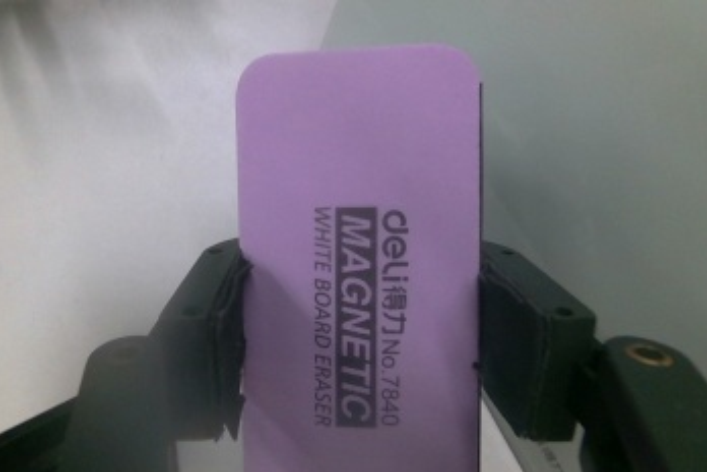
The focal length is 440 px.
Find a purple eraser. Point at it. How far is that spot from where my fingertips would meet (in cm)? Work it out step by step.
Where the fingertips would meet: at (351, 269), depth ~ 11.2 cm
Purple eraser: at (360, 121), depth ~ 7.9 cm
Forward = object depth - fingertip depth = 7.9 - 11.2 = -3.3 cm
Right of the fingertips ~ -0.1 cm
Down from the fingertips ~ -2.9 cm
Distance = sqrt(forward**2 + right**2 + down**2) = sqrt((-3.3)**2 + (-0.1)**2 + (-2.9)**2) = 4.4 cm
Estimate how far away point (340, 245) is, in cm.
8.0
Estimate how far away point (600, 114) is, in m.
0.109
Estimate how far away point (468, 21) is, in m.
0.140
